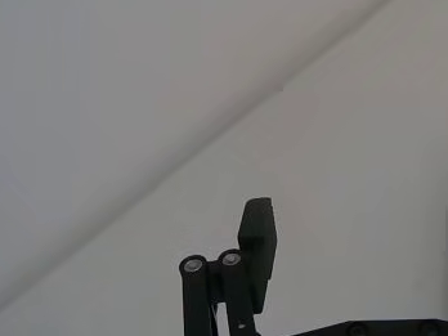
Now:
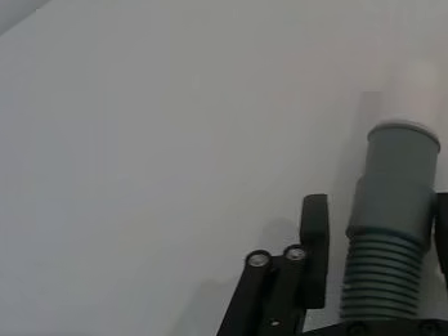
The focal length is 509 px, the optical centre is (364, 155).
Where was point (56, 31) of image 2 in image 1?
[264, 122]
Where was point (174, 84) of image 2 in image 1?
[335, 145]
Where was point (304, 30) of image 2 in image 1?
[413, 110]
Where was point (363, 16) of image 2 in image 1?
out of view
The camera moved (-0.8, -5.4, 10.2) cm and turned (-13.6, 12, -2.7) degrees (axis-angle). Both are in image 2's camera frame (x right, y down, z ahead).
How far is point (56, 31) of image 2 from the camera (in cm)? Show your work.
In image 1: (264, 122)
Lens distortion: too large to triangulate
Depth ≈ 20.1 cm
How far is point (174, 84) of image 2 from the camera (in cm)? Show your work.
In image 1: (335, 145)
Lens distortion: small
Without the rotation = (335, 145) rotated by (13.6, -12, 2.7) degrees = (225, 14)
Disparity in y = 14 - 84 = -70 px
Pixels from centre = 14 - 155 = -141 px
Depth = (focal length · move down - pixels from centre · move ahead) / disparity = (509 · (-5.4) - (-141) · 10.2) / (-70) = (-2748.6 - (-1438.2)) / (-70) = -1310.4 / (-70) = 18.7 cm
